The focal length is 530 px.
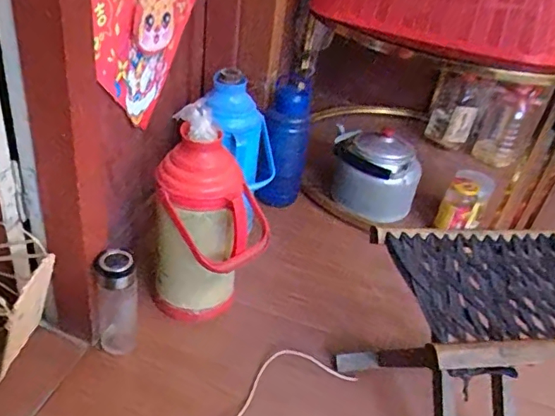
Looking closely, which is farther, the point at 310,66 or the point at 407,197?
the point at 310,66

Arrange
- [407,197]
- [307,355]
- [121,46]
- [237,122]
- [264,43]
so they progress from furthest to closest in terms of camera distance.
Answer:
1. [407,197]
2. [264,43]
3. [237,122]
4. [307,355]
5. [121,46]

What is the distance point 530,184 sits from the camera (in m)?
1.318

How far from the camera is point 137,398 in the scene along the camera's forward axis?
923mm

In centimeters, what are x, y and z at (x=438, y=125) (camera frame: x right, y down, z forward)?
(52.6, -27.2, 175.5)

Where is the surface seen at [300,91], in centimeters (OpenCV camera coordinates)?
(5.4, -27.1, 122.6)

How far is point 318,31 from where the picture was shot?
1.308m

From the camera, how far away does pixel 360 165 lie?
1305 mm

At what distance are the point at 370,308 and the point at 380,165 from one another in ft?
1.216

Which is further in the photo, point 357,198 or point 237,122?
point 357,198

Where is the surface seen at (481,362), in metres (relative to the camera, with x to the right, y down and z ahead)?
(0.232, 0.177, 0.612)

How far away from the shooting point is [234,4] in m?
1.129

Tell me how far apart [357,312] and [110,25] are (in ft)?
2.341

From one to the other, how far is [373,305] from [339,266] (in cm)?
13.4

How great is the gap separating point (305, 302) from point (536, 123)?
0.918 meters

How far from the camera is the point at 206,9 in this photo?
1.114m

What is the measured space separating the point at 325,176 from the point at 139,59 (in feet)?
2.111

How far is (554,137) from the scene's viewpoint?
1409mm

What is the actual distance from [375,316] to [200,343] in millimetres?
360

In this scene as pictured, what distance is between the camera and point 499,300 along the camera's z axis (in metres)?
0.711

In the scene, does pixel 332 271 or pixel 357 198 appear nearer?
pixel 332 271

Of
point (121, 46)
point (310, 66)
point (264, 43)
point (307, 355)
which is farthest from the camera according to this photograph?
point (310, 66)

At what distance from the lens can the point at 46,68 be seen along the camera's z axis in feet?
2.128
